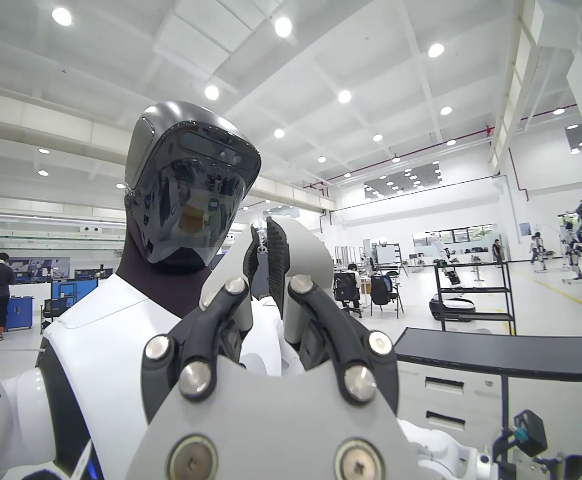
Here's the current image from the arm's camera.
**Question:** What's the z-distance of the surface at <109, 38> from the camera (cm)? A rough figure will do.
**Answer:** I'd say 293 cm.

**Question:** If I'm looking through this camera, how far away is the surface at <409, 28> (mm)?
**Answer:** About 2973 mm.

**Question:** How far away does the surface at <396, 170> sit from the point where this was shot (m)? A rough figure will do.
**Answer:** About 7.06 m.

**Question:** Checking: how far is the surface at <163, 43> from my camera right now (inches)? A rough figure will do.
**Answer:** I'd estimate 125 in.

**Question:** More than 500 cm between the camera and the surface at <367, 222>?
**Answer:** yep

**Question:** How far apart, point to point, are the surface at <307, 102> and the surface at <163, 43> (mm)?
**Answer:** It comes to 2676 mm.

